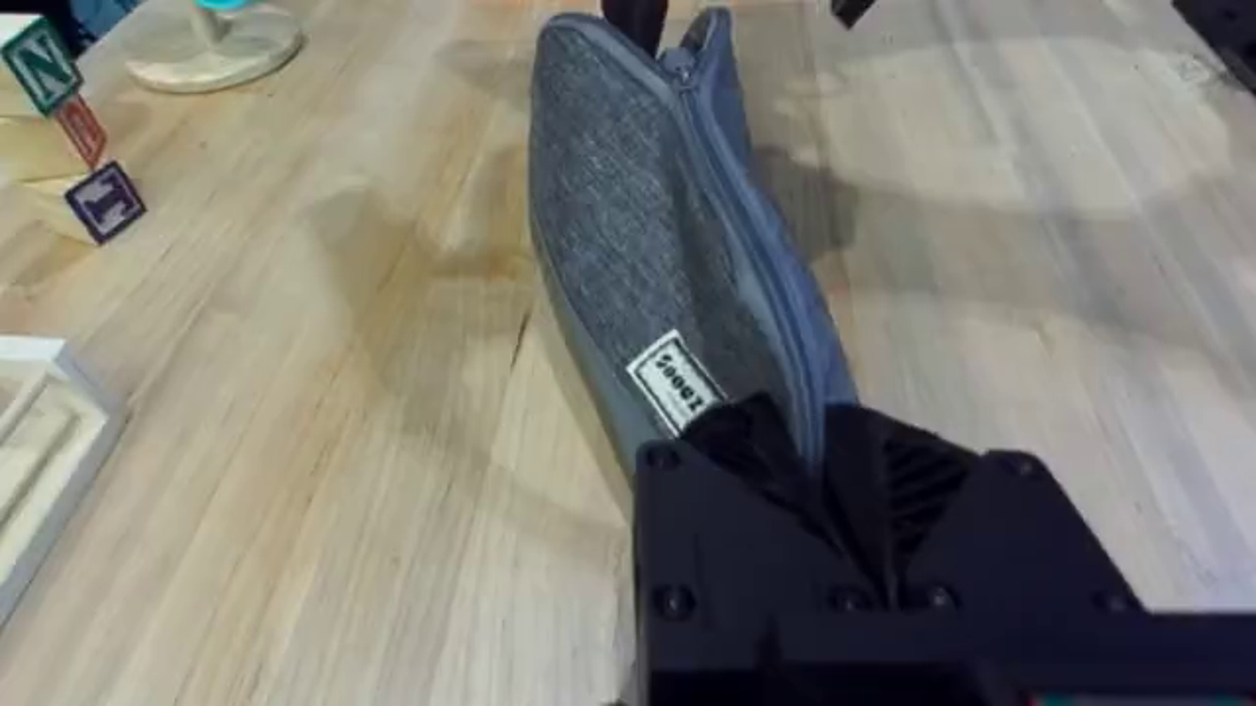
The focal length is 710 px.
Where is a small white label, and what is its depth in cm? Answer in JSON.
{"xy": [678, 385], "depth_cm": 22.0}
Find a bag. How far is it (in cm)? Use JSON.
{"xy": [691, 314], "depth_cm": 22.2}
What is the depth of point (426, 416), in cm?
26.5
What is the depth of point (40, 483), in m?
0.238
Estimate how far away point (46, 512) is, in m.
0.231
